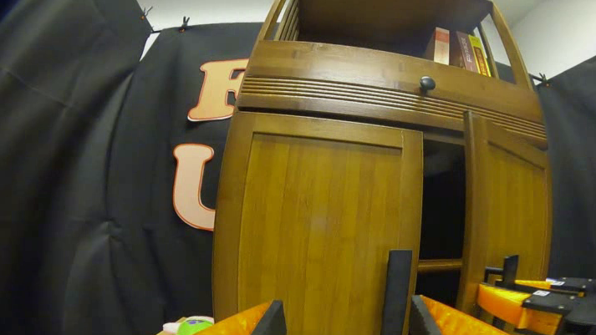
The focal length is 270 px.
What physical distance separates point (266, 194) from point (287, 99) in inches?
4.68

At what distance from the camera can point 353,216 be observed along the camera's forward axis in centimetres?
25.5

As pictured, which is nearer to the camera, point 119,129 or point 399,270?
point 399,270

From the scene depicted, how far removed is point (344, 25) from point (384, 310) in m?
0.810

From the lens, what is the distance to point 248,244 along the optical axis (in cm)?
24.6

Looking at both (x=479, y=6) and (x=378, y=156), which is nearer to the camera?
(x=378, y=156)

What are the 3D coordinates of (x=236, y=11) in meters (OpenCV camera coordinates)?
(-0.347, -0.890, 1.116)

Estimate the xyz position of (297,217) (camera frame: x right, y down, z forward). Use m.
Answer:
(-0.002, 0.055, 0.254)

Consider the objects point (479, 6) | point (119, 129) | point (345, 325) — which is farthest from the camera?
point (119, 129)

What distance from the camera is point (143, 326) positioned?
611 millimetres

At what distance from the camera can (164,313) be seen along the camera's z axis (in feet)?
2.205

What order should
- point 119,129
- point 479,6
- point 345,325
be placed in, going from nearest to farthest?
1. point 345,325
2. point 479,6
3. point 119,129

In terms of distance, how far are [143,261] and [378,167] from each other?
79.5 centimetres

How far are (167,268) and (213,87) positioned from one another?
2.474 ft

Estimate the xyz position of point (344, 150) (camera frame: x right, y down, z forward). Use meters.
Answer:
(0.047, -0.020, 0.270)

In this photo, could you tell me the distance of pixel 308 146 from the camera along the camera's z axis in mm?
271

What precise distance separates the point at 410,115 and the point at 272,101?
0.505 feet

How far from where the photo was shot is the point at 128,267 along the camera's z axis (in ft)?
2.143

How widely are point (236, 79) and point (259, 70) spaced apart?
2.495 feet

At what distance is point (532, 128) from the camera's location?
0.260 meters

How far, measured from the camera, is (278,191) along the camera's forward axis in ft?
0.852

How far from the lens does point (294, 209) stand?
256 mm

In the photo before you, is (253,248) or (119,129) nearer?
(253,248)
